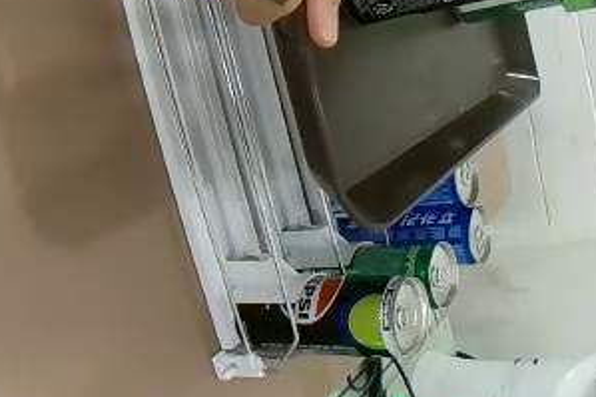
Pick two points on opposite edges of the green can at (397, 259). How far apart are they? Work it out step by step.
True span ≈ 7.8 cm
Edges: (360, 247), (456, 280)
Span in the image = √((456 - 360)² + (280 - 247)²) = 102 px
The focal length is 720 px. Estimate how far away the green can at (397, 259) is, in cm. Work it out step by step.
Distance from the camera = focal length × true span / span in the image = 720 × 7.8 / 102 = 55.1 cm
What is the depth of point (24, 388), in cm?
37.4
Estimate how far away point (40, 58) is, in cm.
40.0
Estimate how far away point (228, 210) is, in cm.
53.2
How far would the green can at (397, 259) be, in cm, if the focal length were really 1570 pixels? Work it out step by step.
Distance from the camera = focal length × true span / span in the image = 1570 × 7.8 / 102 = 120.1 cm
